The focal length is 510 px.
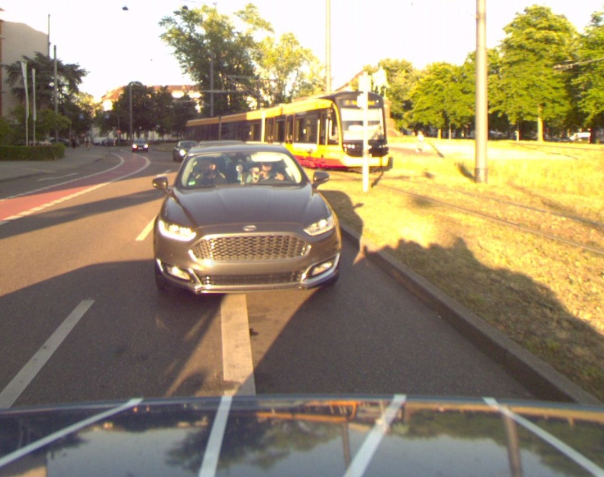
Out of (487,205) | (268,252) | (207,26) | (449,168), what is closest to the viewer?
(268,252)

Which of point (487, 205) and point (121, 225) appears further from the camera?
point (487, 205)

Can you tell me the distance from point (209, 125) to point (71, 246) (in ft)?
127

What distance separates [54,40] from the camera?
57.8 metres

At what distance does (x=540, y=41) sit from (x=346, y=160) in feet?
156

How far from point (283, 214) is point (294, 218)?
12cm

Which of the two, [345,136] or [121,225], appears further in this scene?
[345,136]

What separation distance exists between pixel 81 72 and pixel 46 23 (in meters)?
9.39

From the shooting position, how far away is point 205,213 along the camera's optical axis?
503 cm

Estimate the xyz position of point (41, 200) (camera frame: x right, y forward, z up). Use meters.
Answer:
(-7.63, 13.95, 1.05)

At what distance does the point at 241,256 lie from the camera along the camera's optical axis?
4.40 metres

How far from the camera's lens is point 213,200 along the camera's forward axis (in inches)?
217

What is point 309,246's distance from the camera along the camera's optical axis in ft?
16.0

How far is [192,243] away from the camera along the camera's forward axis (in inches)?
175

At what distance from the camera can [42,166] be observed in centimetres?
2962

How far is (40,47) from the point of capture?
5599 cm

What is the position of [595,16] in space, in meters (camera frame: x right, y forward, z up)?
(29.44, 53.79, 22.88)

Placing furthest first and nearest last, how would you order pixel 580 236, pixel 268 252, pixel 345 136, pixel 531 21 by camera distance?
pixel 531 21
pixel 345 136
pixel 580 236
pixel 268 252

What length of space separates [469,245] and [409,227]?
63.6 inches

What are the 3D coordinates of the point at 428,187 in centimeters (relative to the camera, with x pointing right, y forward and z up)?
(381, 1681, 168)

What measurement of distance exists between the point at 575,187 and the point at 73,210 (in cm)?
1402

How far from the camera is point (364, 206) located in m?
11.7

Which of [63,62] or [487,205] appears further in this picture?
[63,62]
